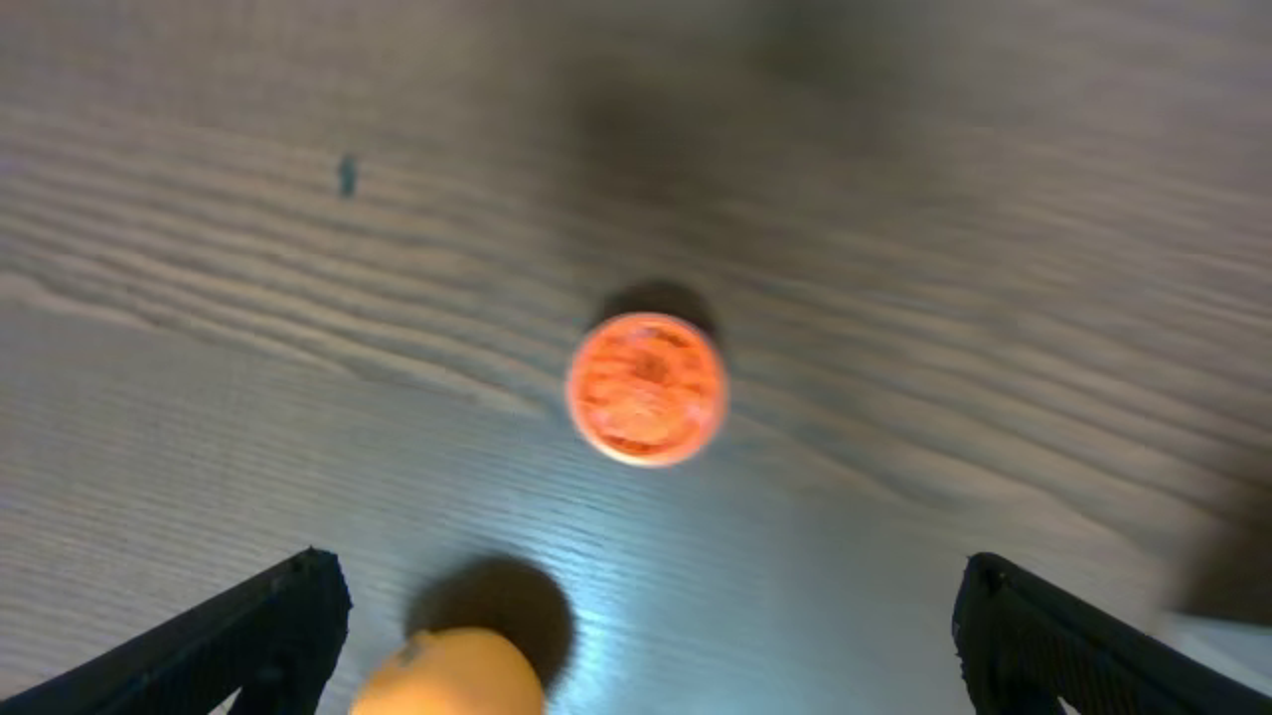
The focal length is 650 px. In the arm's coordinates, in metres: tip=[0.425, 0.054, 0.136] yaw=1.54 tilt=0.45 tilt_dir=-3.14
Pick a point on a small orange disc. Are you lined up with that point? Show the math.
Small orange disc: at (646, 388)
Spot straight below the gripper: (645, 453)
Gap right in the picture ≈ 0.000 m
Gap up in the picture ≈ 0.023 m
Picture right, in the arm's axes = (cos(yaw), sin(yaw)) = (cos(1.54), sin(1.54)) = (0.031, 1.000)
Picture up, in the arm's axes = (-sin(yaw), cos(yaw)) = (-1.000, 0.031)
Move = gap right × picture right + gap up × picture up = 0.000 × (0.031, 1.000) + 0.023 × (-1.000, 0.031) = (-0.023, 0.001) m
New position = tip + move = (0.425, 0.054) + (-0.023, 0.001) = (0.402, 0.055) m
Length of the move = √((-0.023)² + 0.001²) = 0.023 m
Lined up (within 0.02 m)? 0.023 ≥ 0.02, so no
